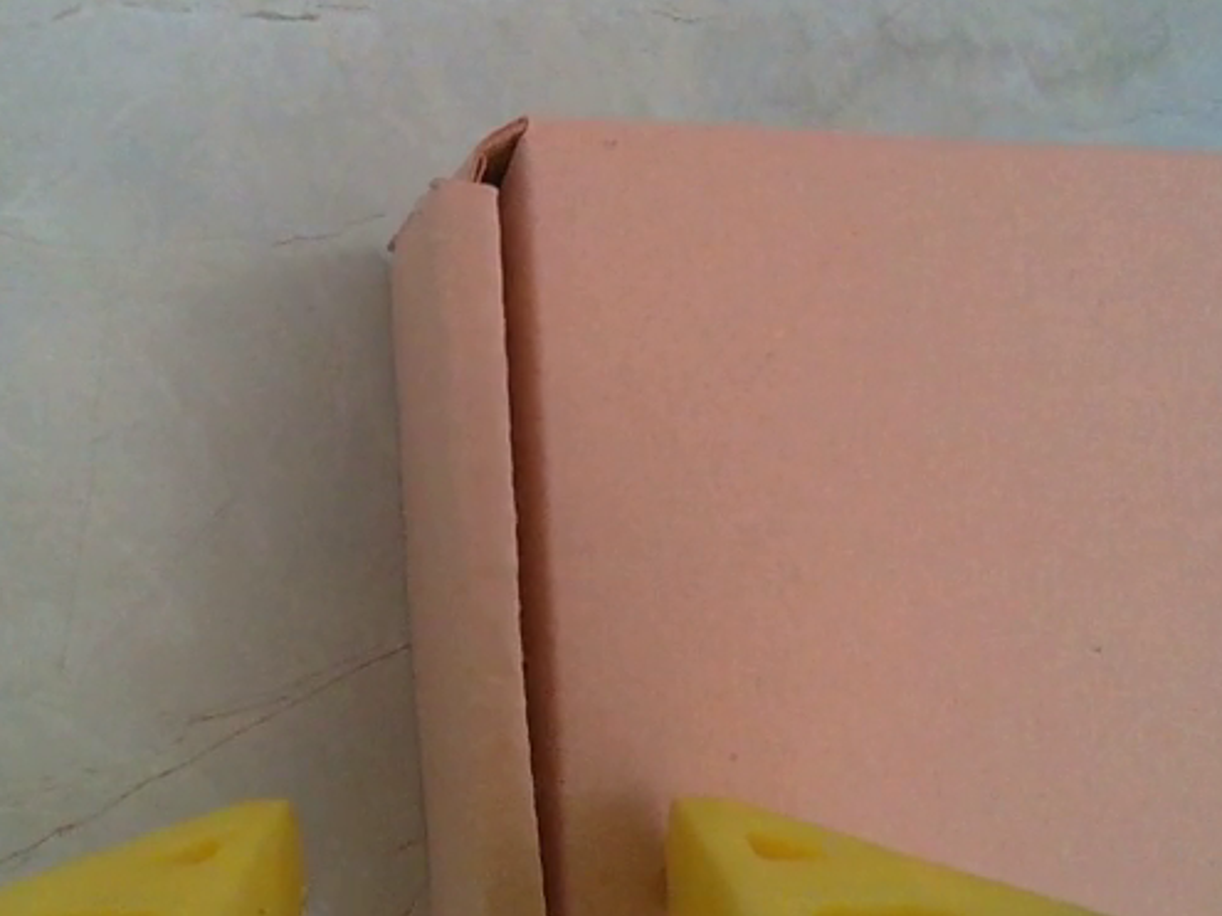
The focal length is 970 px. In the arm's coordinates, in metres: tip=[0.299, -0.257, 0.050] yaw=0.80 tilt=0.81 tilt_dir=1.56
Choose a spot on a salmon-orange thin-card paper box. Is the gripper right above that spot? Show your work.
Salmon-orange thin-card paper box: at (840, 462)
Spot straight below the gripper: (480, 851)
Offset right in the picture ≈ 0.037 m
Offset up in the picture ≈ 0.038 m
Picture right, in the arm's axes = (cos(yaw), sin(yaw)) = (cos(0.80), sin(0.80)) = (0.697, 0.717)
Picture up, in the arm's axes = (-sin(yaw), cos(yaw)) = (-0.717, 0.697)
Move = offset right × picture right + offset up × picture up = 0.037 × (0.697, 0.717) + 0.038 × (-0.717, 0.697) = (-0.001, 0.053) m
Goal = tip + move = (0.299, -0.257) + (-0.001, 0.053) = (0.298, -0.204) m
Distance to move = √((-0.001)² + 0.053²) = 0.053 m
Lined up (within 0.02 m)? 0.053 ≥ 0.02, so no
